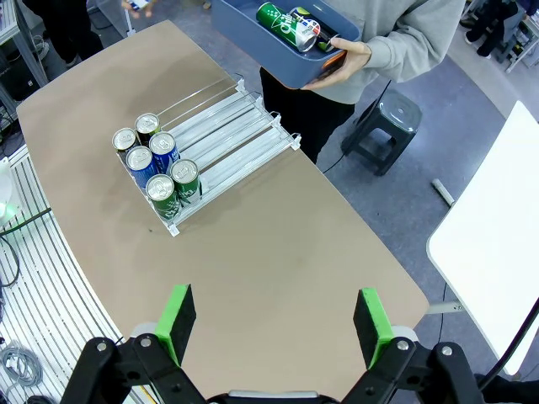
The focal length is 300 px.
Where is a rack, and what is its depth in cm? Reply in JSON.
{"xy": [225, 132], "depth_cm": 73.0}
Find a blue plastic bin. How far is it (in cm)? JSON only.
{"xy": [292, 67], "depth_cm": 51.1}
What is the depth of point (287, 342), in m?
0.59
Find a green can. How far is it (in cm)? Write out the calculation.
Pixel: (184, 172)
Opposite edges: (175, 185), (199, 176)
Size in the image = sqrt((199 - 175)**2 + (185 - 176)**2) = 26 px
Physical size ~ 4.7 cm
Distance from the camera = focal length * physical size / size in the image = 300 * 4.7 / 26 = 54.2 cm
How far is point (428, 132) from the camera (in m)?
2.01
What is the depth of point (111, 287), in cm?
57.7
